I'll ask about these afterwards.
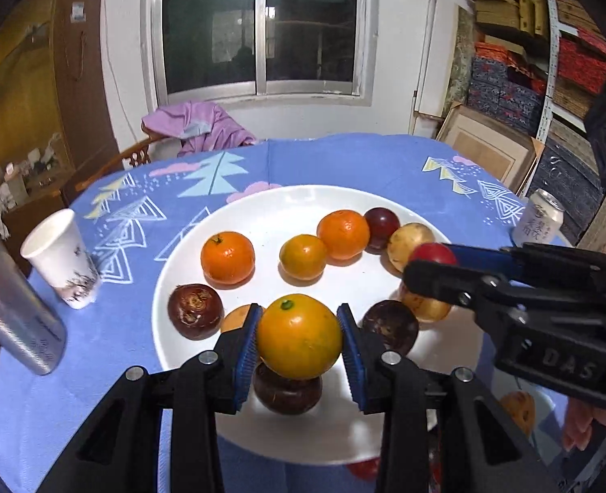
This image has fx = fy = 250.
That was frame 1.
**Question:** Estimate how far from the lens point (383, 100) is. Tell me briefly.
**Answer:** Depth: 118.6cm.

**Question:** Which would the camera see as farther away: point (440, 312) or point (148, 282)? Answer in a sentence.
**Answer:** The farther one is point (148, 282).

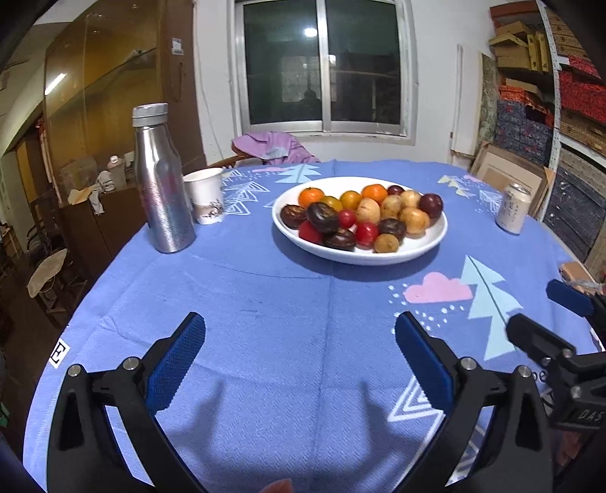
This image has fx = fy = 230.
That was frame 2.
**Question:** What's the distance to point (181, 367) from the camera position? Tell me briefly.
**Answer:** Approximately 7.9cm.

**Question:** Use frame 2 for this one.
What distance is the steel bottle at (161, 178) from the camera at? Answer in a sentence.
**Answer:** It's about 25.8cm away.

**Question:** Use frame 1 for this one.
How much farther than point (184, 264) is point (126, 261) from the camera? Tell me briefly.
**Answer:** Just about 3.4cm.

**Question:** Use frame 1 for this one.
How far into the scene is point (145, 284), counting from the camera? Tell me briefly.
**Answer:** Depth: 20.7cm.

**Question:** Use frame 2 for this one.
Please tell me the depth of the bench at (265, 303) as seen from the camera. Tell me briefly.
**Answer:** 23.0cm or so.

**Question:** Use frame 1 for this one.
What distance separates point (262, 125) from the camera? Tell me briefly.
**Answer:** About 117.2cm.

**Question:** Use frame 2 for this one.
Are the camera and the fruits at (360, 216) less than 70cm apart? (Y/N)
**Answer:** Y

